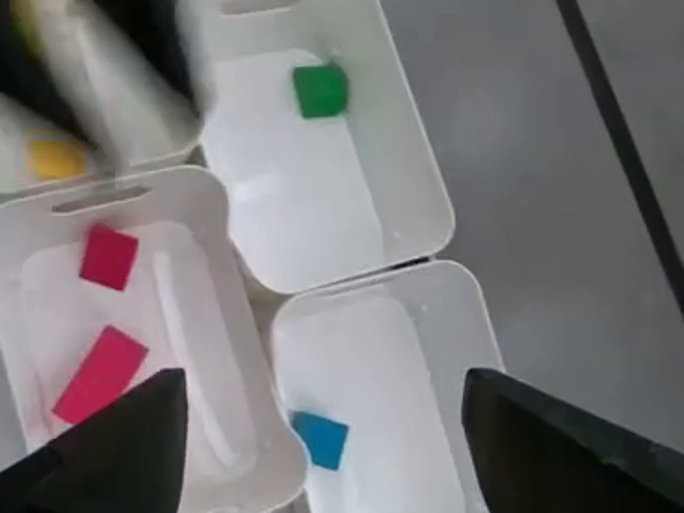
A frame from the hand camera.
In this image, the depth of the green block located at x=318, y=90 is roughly 0.444 m.
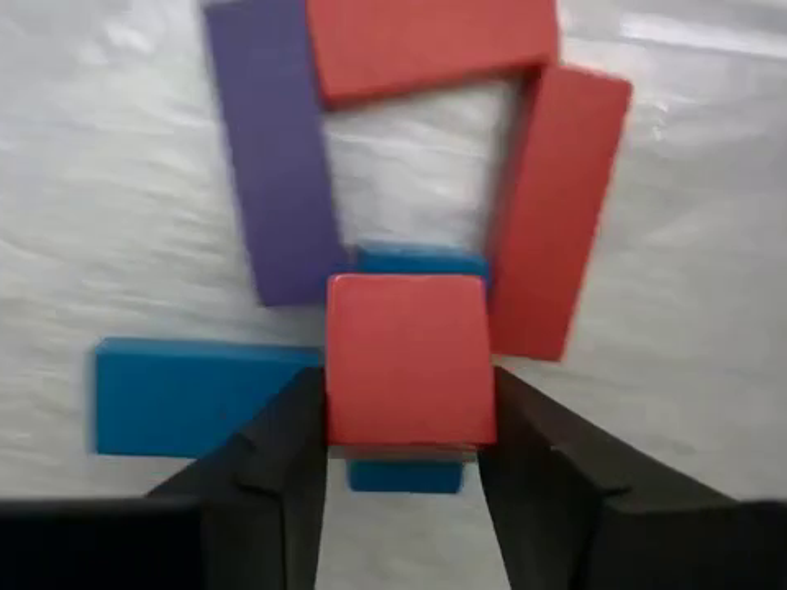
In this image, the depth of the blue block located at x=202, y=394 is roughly 0.141 m.
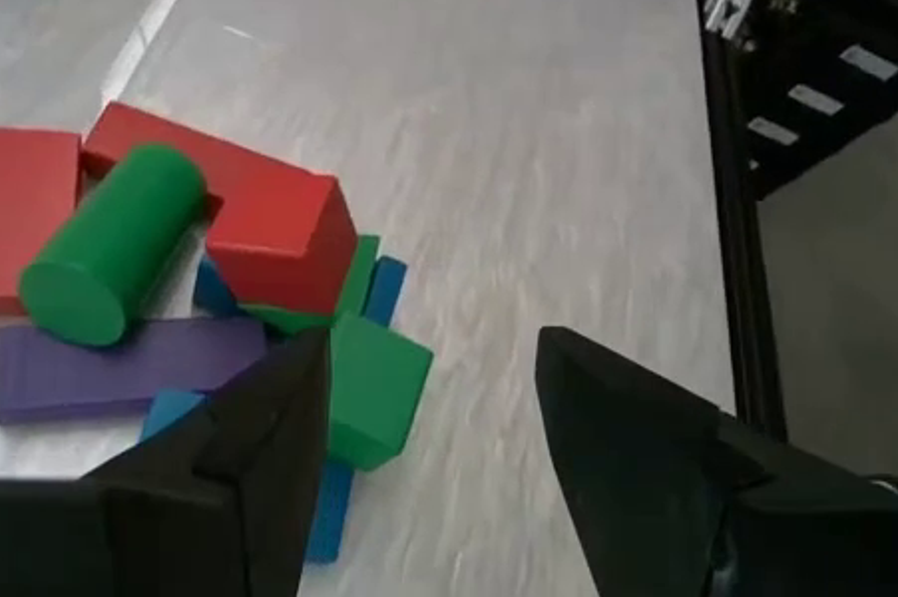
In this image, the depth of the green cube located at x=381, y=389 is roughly 0.170 m.
